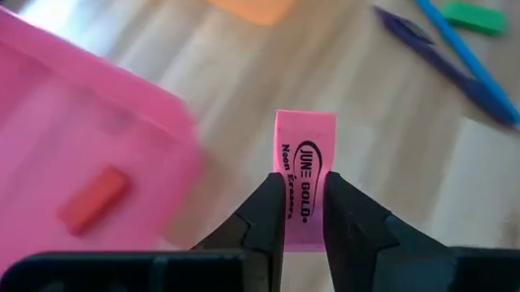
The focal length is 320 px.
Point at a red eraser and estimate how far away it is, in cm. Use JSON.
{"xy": [94, 199], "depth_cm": 21.5}
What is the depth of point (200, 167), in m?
0.227
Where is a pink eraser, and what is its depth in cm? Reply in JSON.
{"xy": [305, 146], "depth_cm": 10.2}
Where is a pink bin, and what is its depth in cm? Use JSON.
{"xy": [19, 102], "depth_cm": 25.2}
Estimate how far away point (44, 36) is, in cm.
23.4
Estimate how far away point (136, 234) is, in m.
0.212
